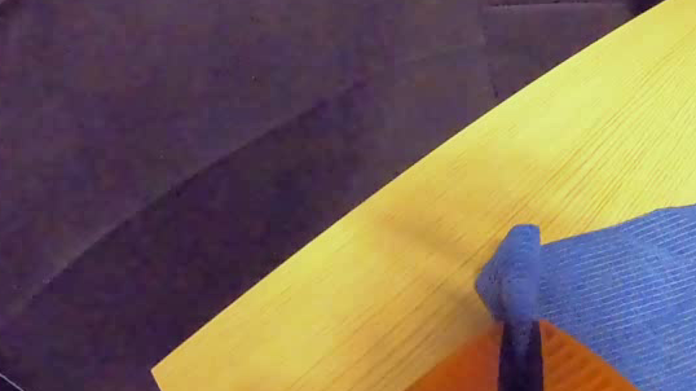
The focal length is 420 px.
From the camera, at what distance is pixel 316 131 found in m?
0.626

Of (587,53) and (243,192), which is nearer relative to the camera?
(587,53)

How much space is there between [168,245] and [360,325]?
48.2 centimetres

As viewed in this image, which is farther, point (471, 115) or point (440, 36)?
point (471, 115)

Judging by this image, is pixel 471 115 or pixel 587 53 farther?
pixel 471 115

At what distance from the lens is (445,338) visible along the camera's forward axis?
16.1 cm

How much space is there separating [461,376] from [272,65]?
0.531 m

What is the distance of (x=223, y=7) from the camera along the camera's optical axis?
480 millimetres

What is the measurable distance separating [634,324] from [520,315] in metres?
0.048

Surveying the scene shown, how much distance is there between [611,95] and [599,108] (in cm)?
2.4

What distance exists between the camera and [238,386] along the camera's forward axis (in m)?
0.180

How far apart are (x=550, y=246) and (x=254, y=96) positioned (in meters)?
0.483

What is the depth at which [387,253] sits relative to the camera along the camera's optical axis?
0.680ft

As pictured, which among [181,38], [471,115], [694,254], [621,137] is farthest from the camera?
[471,115]

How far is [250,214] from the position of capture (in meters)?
0.629

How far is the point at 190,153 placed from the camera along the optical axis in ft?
1.792

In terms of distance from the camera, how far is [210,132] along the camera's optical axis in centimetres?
54.9

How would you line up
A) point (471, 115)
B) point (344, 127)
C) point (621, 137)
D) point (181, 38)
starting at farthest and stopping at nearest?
point (471, 115), point (344, 127), point (181, 38), point (621, 137)

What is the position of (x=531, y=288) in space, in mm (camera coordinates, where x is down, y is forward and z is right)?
(44, 151, 72)

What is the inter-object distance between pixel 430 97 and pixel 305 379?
0.622m

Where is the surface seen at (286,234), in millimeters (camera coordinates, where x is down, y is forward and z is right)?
(71, 676, -104)

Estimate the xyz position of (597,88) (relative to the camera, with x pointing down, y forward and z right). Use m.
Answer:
(-0.095, 0.260, 0.181)

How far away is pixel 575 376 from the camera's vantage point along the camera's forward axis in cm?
9.1
